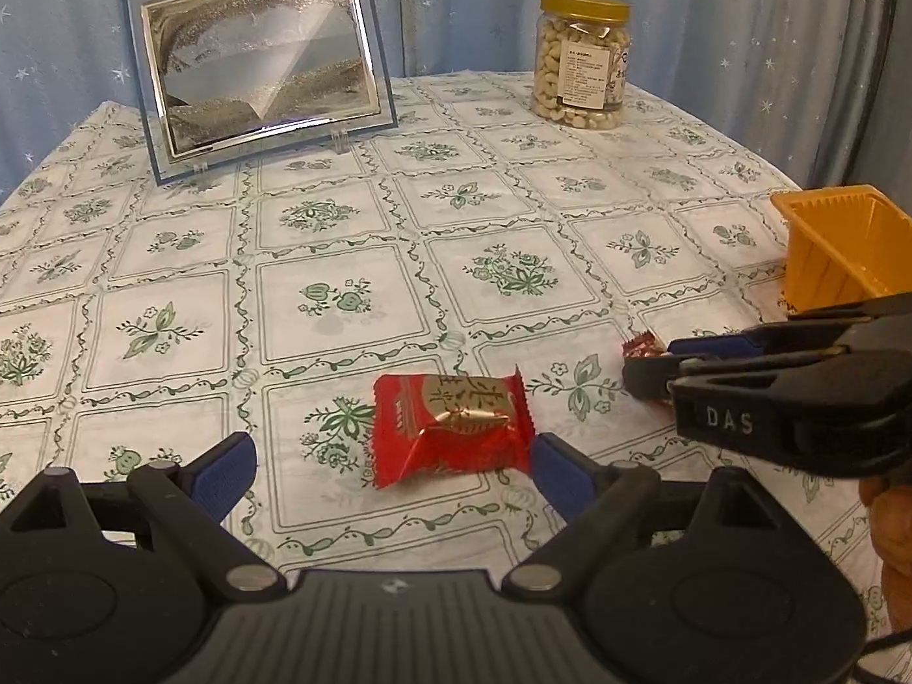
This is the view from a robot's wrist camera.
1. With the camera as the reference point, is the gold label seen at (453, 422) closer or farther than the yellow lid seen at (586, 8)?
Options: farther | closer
closer
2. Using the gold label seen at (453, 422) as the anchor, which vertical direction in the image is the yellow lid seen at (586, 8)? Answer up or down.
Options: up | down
up
